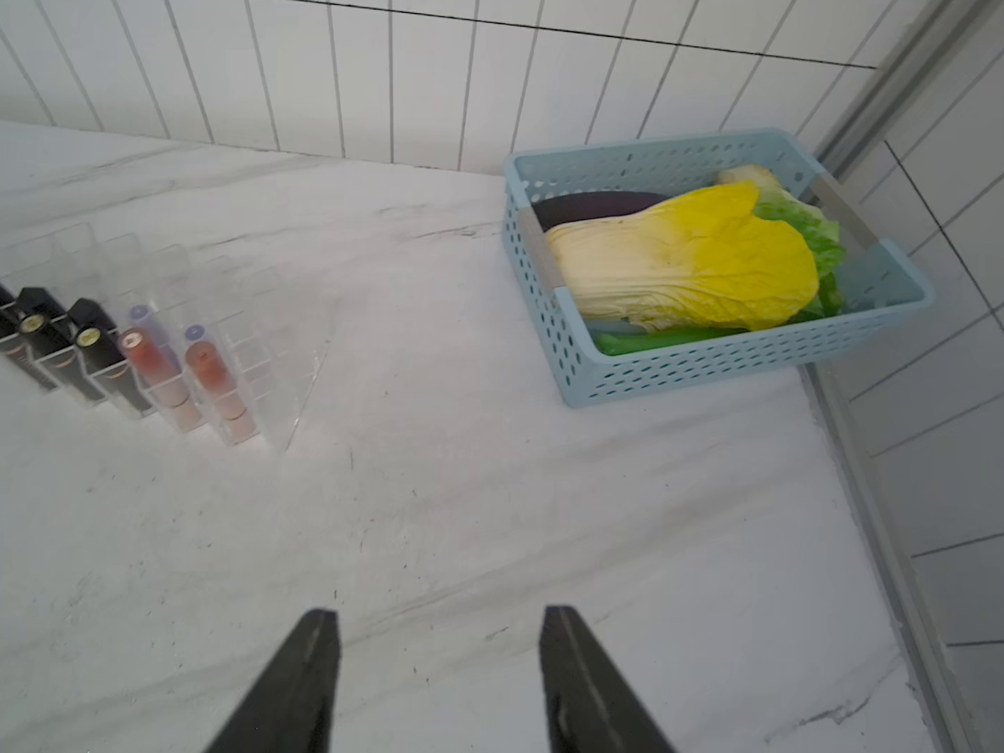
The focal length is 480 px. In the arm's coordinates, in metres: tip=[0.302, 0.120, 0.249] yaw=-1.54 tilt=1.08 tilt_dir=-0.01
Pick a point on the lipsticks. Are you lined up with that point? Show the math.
Lipsticks: at (94, 349)
Spot straight below the gripper: (411, 692)
Error right in the image ~ -0.216 m
Error up in the image ~ 0.169 m
Image right, in the arm's axes = (cos(yaw), sin(yaw)) = (cos(-1.54), sin(-1.54)) = (0.031, -1.000)
Image up, in the arm's axes = (-sin(yaw), cos(yaw)) = (1.000, 0.031)
Move = error right * image right + error up * image up = -0.216 * (0.031, -1.000) + 0.169 * (1.000, 0.031) = (0.162, 0.221) m
New position = tip + move = (0.302, 0.120) + (0.162, 0.221) = (0.464, 0.341) m
Length of the move = sqrt(0.162**2 + 0.221**2) = 0.274 m
Lined up (within 0.02 m)? 0.274 >= 0.02, so no
